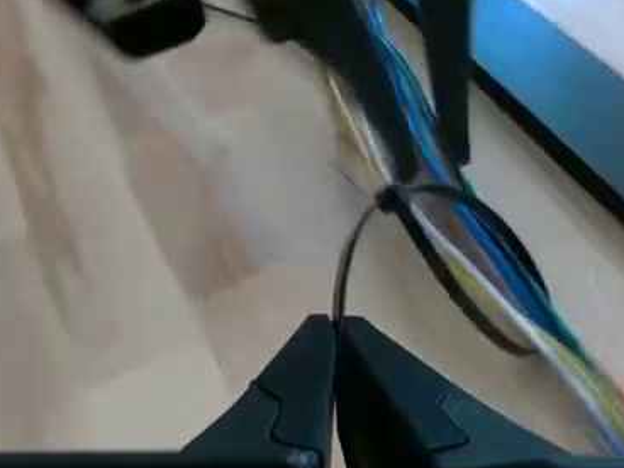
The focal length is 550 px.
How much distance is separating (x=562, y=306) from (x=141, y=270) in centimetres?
14.9

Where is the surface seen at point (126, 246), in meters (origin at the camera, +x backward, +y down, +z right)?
(-0.212, 0.005, -0.073)

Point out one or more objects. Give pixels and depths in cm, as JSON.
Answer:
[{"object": "thin black ziptie", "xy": [345, 265], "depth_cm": 20.1}]

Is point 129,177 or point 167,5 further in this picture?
point 129,177

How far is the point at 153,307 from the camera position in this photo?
0.637 feet

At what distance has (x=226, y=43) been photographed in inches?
11.59

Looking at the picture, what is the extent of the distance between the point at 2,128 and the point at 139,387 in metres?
0.164

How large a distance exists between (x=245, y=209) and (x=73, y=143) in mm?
95

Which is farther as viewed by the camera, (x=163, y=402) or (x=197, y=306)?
(x=197, y=306)

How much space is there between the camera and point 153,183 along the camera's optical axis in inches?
9.16

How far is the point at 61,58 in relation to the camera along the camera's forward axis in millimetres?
295

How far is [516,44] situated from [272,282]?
0.168 metres

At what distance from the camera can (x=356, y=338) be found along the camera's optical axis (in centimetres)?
9.1

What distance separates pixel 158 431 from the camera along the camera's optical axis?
0.166m

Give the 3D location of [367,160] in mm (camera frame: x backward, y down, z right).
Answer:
(-233, -31, 23)

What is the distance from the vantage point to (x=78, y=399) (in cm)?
17.4

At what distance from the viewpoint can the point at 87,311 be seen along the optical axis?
0.195 m
